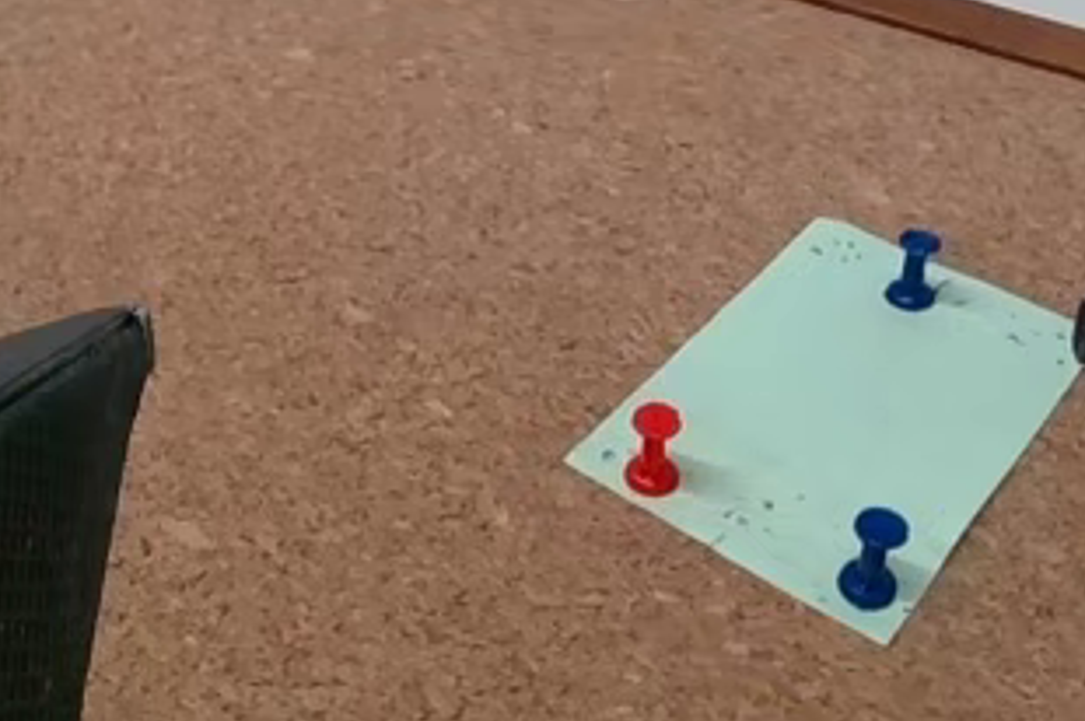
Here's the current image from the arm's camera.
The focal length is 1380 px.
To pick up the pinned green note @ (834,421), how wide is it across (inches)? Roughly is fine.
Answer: about 2 in
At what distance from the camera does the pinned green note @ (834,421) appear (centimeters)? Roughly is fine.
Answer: about 20 cm
